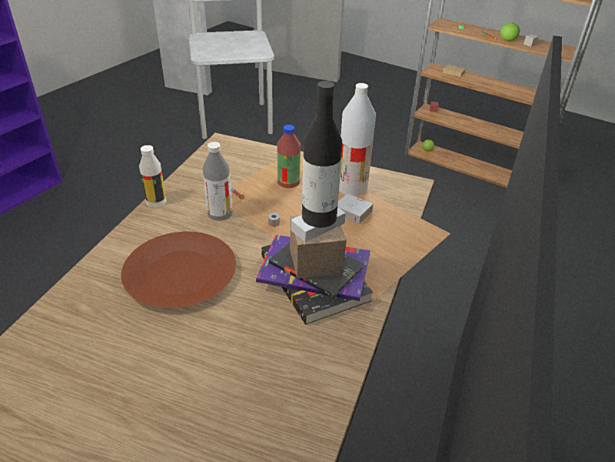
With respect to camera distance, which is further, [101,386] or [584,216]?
[584,216]

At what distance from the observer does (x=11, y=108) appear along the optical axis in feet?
8.403

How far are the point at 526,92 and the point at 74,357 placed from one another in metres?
2.329

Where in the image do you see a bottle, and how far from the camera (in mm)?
(151, 178), 1435 mm

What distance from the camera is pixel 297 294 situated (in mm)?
1210

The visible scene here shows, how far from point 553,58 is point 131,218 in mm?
1090

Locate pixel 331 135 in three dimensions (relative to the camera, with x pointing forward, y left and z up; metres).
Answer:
(1.033, -0.046, 0.180)

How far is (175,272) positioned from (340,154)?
0.501 metres

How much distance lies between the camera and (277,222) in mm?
1436

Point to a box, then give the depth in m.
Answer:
(318, 253), 1.182 m

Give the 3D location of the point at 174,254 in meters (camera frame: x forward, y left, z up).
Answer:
(1.340, 0.324, -0.057)

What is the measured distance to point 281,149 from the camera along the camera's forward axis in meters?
1.508

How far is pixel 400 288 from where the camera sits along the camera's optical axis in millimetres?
2231

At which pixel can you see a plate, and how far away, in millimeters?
[178, 269], 1297 millimeters

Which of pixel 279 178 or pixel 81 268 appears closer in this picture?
pixel 81 268

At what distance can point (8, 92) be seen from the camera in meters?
2.568

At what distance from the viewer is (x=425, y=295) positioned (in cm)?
220.3

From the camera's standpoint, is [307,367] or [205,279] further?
[205,279]

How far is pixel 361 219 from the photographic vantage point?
145.8 cm

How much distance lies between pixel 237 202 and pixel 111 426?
70.2cm
